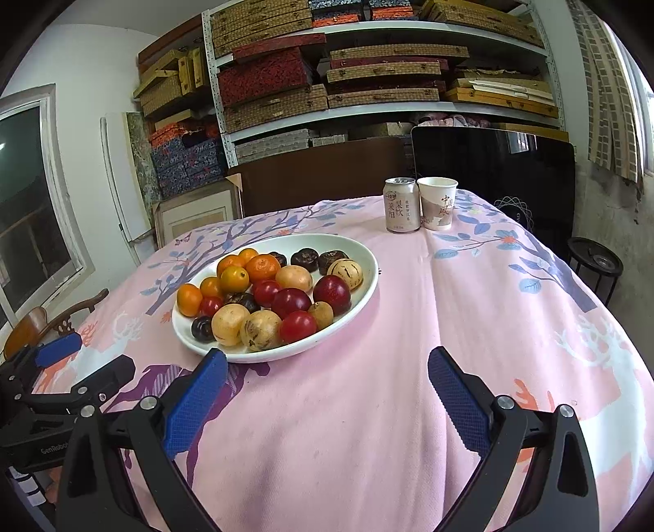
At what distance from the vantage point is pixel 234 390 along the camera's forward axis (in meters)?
0.199

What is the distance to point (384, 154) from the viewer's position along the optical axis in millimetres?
1030

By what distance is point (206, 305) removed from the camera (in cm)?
26.5

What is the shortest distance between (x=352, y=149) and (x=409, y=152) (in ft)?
0.866

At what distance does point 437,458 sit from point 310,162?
1.190 meters

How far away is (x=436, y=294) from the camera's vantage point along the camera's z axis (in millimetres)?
261

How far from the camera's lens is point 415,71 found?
0.795 m

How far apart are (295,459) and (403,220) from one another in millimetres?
379

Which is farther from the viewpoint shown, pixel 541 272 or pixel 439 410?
pixel 541 272

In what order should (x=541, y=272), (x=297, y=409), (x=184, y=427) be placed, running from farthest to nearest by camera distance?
(x=541, y=272)
(x=297, y=409)
(x=184, y=427)

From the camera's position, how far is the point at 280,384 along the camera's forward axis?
201 millimetres

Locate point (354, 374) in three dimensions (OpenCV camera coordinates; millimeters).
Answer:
(22, 79, 198)

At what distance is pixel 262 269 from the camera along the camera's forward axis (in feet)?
0.992

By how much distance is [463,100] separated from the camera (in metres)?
0.807

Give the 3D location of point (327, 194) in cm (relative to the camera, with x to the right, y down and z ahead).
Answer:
(-0.7, -39.7, 114.4)

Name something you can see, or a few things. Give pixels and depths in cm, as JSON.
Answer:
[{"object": "drink can", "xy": [402, 205], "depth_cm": 39.3}, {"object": "dark screen", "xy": [491, 180], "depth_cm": 91.0}, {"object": "paper cup", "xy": [437, 203], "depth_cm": 37.3}]

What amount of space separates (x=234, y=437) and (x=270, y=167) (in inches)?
47.04

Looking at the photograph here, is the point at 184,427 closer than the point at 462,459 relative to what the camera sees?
Yes
